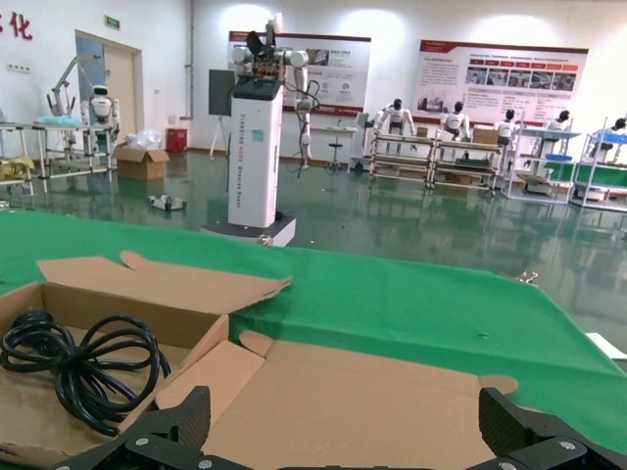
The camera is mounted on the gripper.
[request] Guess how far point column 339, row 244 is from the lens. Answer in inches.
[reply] About 130 in
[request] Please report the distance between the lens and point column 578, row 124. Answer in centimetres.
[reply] About 581 cm
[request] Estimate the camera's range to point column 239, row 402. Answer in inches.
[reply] About 14 in
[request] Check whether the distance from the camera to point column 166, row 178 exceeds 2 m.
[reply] Yes
